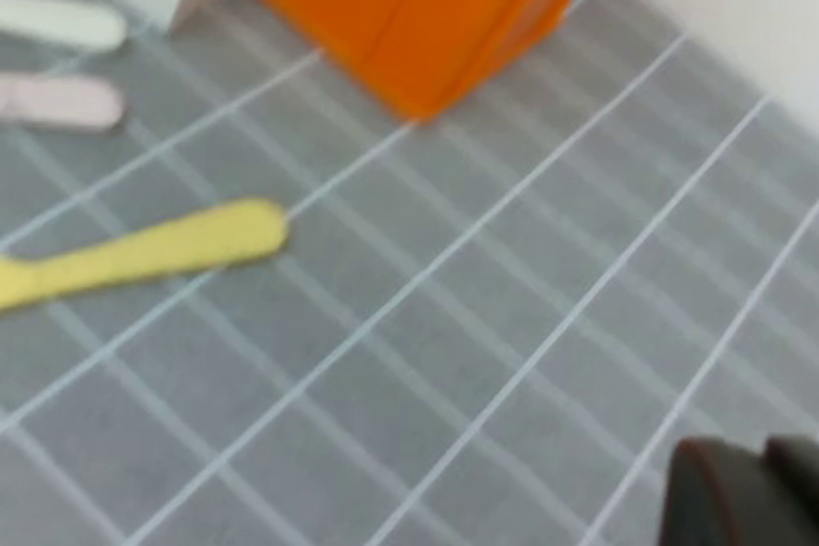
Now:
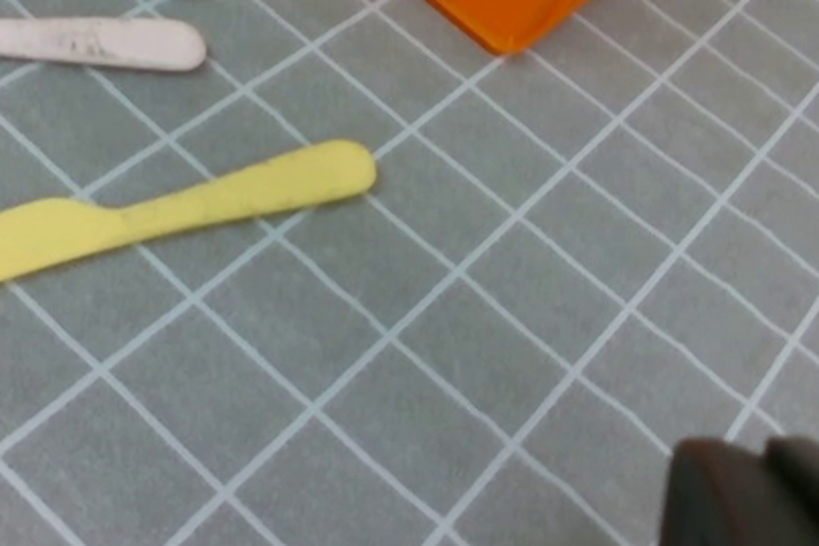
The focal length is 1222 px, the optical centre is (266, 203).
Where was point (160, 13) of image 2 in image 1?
[79, 72]
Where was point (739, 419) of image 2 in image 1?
[628, 476]
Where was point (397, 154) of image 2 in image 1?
[308, 215]
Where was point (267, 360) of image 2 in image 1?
[174, 415]
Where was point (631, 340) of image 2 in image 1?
[528, 399]
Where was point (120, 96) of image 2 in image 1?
[37, 151]
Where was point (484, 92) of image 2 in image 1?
[395, 155]
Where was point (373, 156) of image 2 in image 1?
[284, 216]
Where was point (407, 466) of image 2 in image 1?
[308, 520]
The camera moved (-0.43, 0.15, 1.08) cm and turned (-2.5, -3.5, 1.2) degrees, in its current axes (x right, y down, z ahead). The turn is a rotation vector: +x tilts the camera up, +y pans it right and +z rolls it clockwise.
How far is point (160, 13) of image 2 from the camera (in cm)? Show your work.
Match in image 1: (79, 72)
Lens distortion: small
Corrected for the turn = (79, 72) rotated by (2.5, 3.5, -1.2) degrees = (151, 22)
Disparity in x = 151 − 160 = -9 px, too small to triangulate
Estimated depth ≈ 44.5 cm
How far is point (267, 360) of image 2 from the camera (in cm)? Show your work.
Match in image 1: (174, 415)
Lens distortion: small
Corrected for the turn = (174, 415) rotated by (2.5, 3.5, -1.2) degrees = (253, 361)
Disparity in x = 253 − 267 = -14 px
Pixels from centre = 253 − 266 = -13 px
Depth = (focal length × move right − pixels from centre × move ahead) / disparity = (1222 × (-0.43) − (-13) × 1.08) / (-14) = (-525.46 − (-14.04)) / (-14) = -511.42 / (-14) = 36.5 cm
